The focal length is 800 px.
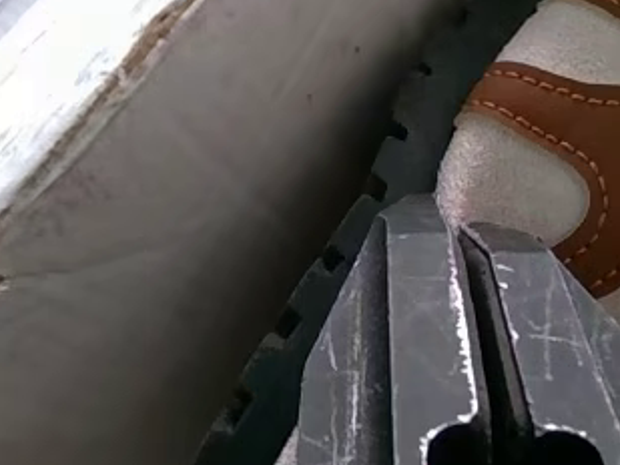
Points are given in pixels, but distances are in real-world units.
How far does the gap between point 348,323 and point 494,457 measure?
0.061 feet

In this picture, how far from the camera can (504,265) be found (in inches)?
3.32

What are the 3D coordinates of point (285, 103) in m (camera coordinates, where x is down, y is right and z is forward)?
(-0.020, -0.004, 0.126)

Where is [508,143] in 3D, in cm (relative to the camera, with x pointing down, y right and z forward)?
(-1.2, 2.6, 10.3)

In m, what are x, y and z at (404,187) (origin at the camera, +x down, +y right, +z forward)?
(-0.007, 0.014, 0.115)

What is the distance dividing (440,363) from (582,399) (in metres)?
0.012

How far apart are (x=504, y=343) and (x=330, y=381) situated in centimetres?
1.6

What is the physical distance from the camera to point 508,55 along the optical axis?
0.372 ft

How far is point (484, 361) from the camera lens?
0.072 meters

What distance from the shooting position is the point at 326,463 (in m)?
0.062

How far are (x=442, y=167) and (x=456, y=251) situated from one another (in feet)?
0.069

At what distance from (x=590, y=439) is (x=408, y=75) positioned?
8.0 cm

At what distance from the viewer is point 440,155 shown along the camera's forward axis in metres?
0.118

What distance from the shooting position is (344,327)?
0.245 ft

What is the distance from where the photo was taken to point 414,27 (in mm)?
126

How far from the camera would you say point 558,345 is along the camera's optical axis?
2.73 inches

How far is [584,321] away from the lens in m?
0.074
